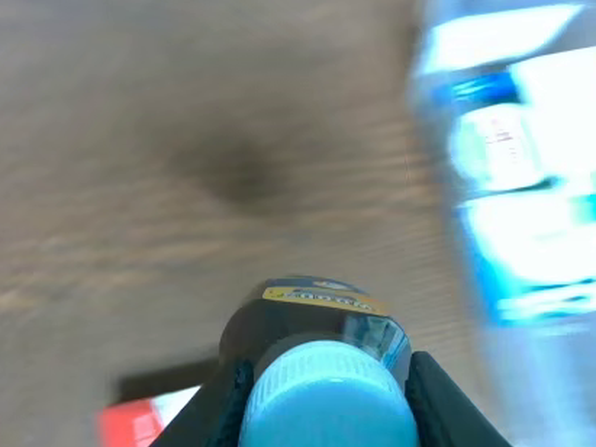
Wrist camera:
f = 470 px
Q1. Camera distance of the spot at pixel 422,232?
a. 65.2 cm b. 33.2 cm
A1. b

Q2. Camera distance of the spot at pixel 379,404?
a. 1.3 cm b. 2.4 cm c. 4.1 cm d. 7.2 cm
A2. d

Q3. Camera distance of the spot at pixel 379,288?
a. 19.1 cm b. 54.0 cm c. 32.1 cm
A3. c

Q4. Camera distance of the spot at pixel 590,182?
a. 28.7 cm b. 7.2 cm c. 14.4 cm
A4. a

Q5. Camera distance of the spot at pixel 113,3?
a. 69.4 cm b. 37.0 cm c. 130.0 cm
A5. b

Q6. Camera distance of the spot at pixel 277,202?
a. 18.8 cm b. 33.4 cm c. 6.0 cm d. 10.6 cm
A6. b

